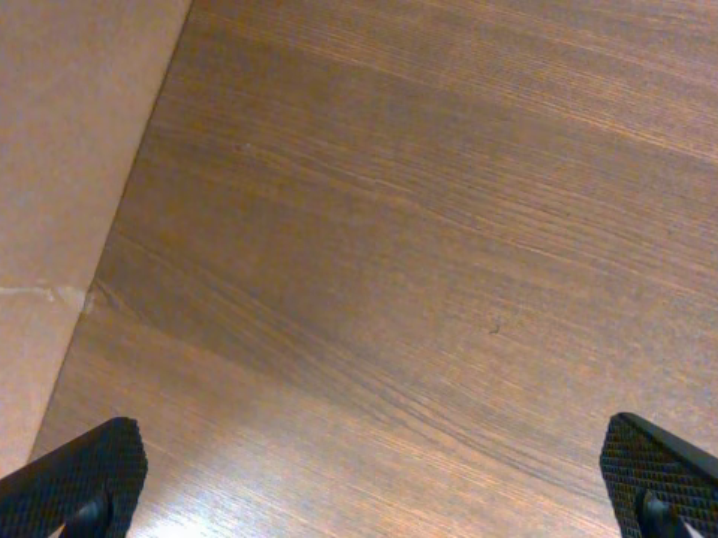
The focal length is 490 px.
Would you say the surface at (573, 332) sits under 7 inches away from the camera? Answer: No
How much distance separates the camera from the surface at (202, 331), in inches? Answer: 17.0 inches
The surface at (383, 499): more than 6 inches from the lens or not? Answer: Yes
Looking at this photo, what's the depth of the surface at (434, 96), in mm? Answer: 402 millimeters
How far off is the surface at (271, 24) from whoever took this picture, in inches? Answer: 17.4 inches
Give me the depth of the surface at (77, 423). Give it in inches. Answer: 17.8 inches
